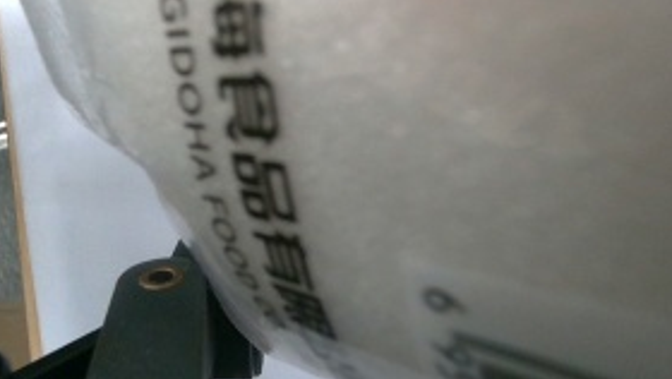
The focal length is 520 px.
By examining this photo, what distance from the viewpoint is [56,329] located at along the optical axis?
18.3cm

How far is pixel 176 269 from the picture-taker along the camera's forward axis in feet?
0.293

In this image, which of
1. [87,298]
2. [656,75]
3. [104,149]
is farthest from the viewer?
[104,149]

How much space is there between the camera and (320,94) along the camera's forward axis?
0.047 metres

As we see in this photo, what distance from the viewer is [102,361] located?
0.067 m

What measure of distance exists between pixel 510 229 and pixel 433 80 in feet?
0.045

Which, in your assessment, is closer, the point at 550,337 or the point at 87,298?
the point at 550,337

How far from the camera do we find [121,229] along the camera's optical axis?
206 mm

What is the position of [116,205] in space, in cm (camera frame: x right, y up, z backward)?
(-9.1, -0.6, -21.3)

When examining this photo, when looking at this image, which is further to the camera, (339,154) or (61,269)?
(61,269)

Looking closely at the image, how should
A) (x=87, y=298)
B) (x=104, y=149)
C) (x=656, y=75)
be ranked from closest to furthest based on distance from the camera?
(x=656, y=75) < (x=87, y=298) < (x=104, y=149)

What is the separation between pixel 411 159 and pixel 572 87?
0.046 ft

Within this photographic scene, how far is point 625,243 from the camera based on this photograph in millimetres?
40

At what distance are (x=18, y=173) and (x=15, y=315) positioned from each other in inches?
3.39

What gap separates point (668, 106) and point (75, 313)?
19.7 centimetres

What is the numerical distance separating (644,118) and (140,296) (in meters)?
0.072

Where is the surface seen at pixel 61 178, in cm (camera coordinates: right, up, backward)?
(-12.0, 0.5, -22.1)

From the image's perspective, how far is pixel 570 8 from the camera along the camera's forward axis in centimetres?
3.7

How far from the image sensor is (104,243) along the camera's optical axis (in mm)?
203

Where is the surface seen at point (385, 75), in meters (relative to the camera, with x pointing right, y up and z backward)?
(0.004, 0.010, -0.044)

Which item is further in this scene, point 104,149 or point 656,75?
point 104,149

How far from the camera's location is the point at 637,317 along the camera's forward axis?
42 millimetres
